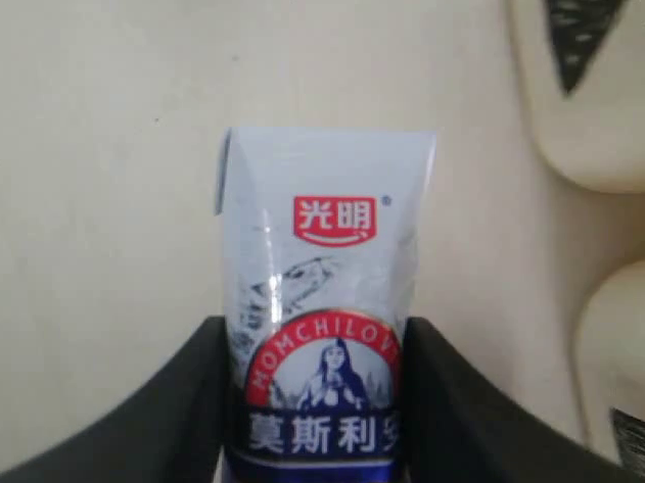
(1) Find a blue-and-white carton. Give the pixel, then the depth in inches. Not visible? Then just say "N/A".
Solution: (322,252), 3.8 in
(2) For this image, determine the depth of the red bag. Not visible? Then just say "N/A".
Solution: N/A
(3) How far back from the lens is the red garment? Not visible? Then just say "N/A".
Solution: N/A
